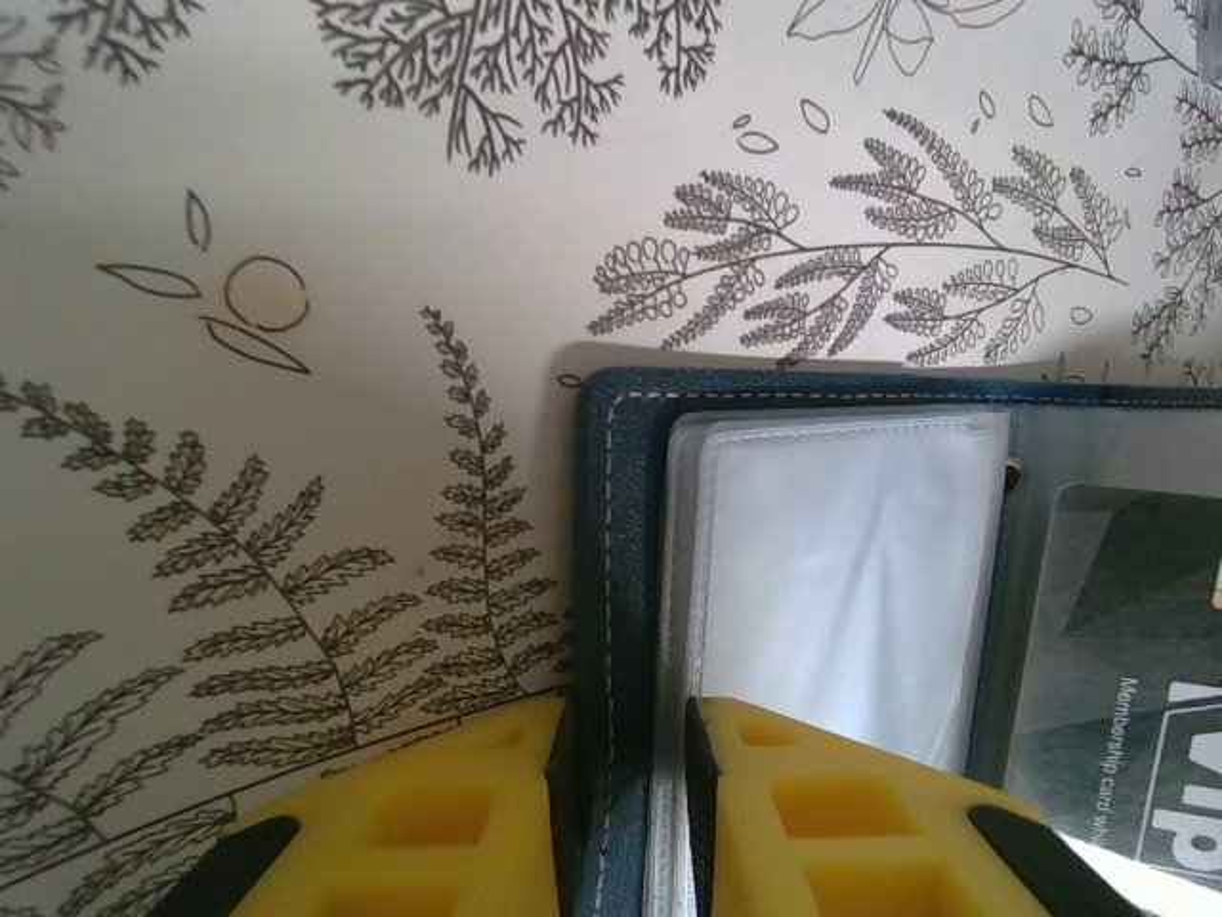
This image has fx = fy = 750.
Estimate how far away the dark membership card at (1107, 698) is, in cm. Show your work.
Physical size ≈ 5.7 cm
Edge pixels: (1107, 488), (1107, 851)
Apparent size = 851 - 488 = 363 px
Distance = focal length × physical size / apparent size = 750 × 5.7 / 363 = 11.8 cm
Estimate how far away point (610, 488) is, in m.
0.087
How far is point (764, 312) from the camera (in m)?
0.100
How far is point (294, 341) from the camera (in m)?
0.074
